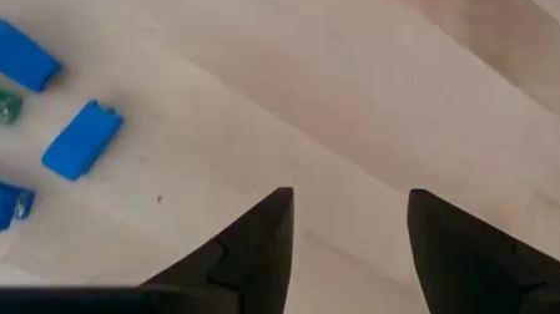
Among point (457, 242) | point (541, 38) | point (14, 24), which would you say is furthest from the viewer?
point (541, 38)

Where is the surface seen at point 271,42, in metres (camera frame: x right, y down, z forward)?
(-0.004, -0.062, 0.219)

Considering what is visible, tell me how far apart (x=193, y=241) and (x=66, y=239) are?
0.07 metres

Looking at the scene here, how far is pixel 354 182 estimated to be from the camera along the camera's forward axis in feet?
0.78

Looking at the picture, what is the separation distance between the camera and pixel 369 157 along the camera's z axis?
234mm

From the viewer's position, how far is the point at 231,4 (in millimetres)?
214

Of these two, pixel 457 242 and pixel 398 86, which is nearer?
pixel 457 242

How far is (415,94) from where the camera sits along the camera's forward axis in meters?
0.23

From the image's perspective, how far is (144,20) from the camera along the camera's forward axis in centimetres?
21.2

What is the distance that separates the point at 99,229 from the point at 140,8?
0.394 feet

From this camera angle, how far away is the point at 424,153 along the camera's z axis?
9.31 inches

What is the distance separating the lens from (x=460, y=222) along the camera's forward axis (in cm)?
8.1

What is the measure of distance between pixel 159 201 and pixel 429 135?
0.16 meters

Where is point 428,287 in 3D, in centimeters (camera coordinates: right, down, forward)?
(3.4, 3.0, 9.1)

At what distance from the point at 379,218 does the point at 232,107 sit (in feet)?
0.36

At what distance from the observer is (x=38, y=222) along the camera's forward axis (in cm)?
22.6

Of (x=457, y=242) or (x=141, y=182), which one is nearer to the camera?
(x=457, y=242)

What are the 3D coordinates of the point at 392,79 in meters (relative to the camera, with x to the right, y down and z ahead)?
(0.065, -0.045, 0.227)

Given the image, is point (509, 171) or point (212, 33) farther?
point (509, 171)

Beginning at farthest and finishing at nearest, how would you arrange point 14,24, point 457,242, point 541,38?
point 541,38 → point 14,24 → point 457,242

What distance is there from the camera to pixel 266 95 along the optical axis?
0.22 meters

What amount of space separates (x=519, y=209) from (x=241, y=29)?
20.5 centimetres

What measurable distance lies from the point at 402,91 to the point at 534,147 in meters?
0.10
